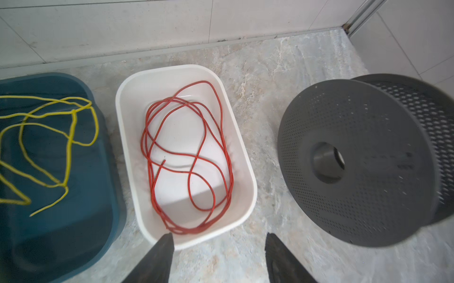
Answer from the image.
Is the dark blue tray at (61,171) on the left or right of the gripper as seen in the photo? left
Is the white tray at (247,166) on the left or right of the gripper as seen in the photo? right
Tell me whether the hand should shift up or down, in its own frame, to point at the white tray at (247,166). down
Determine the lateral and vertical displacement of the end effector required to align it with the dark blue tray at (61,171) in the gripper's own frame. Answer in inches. left: 9.4 inches, down: 1.9 inches
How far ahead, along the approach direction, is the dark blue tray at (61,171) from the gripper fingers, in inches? about 5.7 inches
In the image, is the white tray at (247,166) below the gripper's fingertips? no
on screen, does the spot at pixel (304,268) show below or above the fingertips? below
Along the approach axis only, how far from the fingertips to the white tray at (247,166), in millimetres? about 140 millimetres
